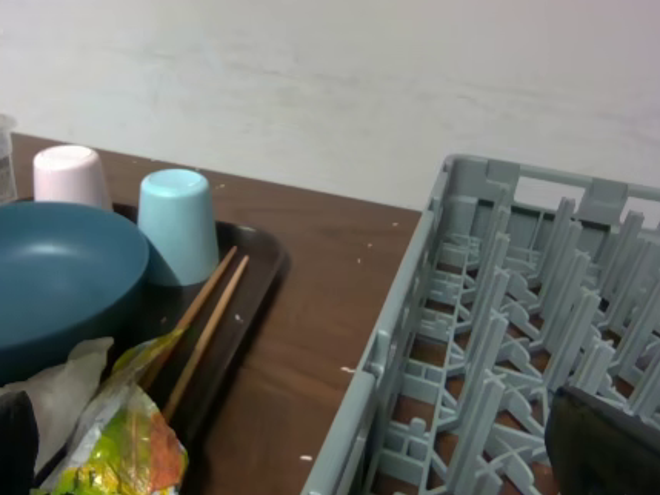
Query: Which is closest to the camera between the point at <591, 292> and the point at <248, 94>?
Result: the point at <591, 292>
Query: From where this photo was taken, how far away is the point at <580, 489>, in centimetres? Roughly is fine.
Result: about 9 cm
Query: Find out if the point at <565, 74> is farther than 100 cm from the camera
Yes or no?
Result: no
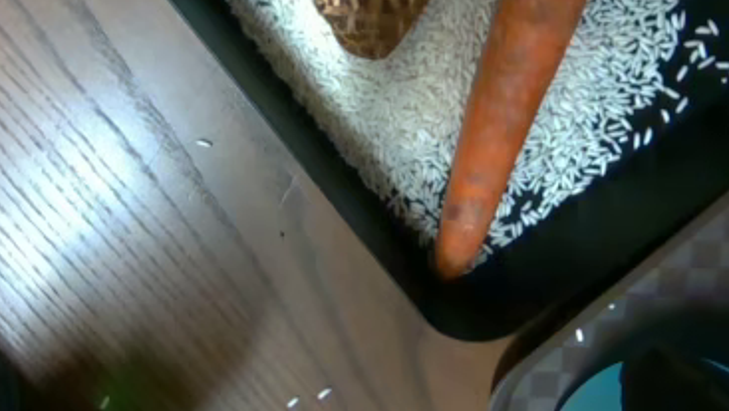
Query: From where this photo was taken, how far away is the point at <171, 134>, in centimetres? Roughly is fine.
Result: about 25 cm
Query: Find out if the point at <16, 257> is farther than 10 cm from the camera
Yes or no?
Result: yes
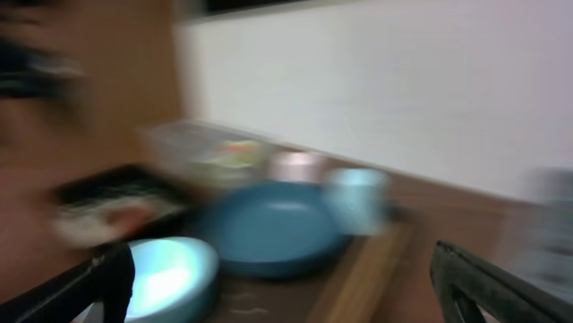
Query: From where this photo was taken, how far away is the point at <374, 40>, in centimetres? Roughly is fine.
Result: about 60 cm
Query: Find out if the point at <390, 175> is farther than 100 cm from the camera
Yes or no?
Result: no
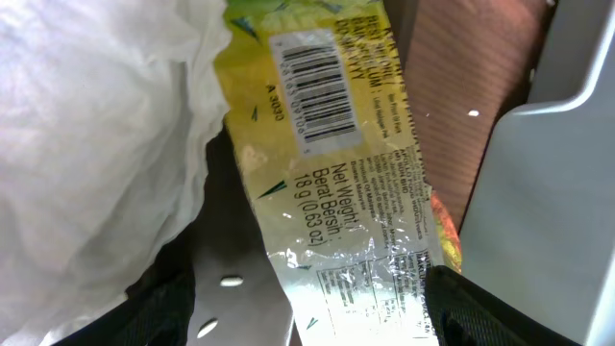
Query: From where this photo was taken, how far away is the point at <485, 227>, in centimetres? Roughly is fine.
Result: about 15 cm
Query: Find out if the point at <225, 309> is farther than 5 cm from the camera
Yes or no?
Result: yes
